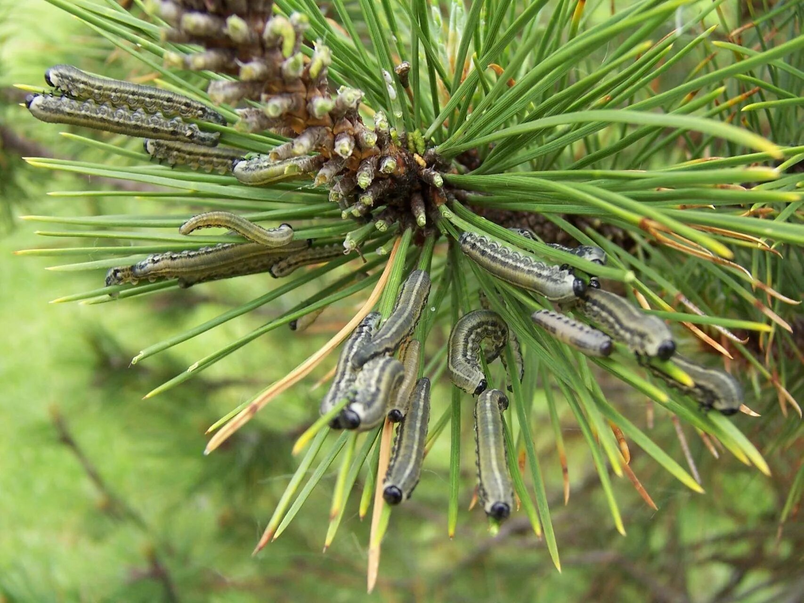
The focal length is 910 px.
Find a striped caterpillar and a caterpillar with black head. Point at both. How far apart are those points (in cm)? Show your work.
Striped caterpillar: pixel (203, 263), depth: about 13.3 cm
Caterpillar with black head: pixel (115, 120), depth: about 12.9 cm
Offset across the image: about 2.3 cm
Depth offset = 13.3 - 12.9 = 0.4 cm
Total distance = sqrt(offset across the image^2 + depth offset^2) = sqrt(2.3^2 + 0.4^2) = 2.3 cm
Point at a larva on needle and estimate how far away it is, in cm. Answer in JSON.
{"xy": [492, 455], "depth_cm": 11.4}
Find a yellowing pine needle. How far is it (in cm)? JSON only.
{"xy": [304, 365], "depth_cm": 12.1}
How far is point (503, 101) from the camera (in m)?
0.124
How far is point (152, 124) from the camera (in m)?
0.132
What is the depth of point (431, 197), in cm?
14.1
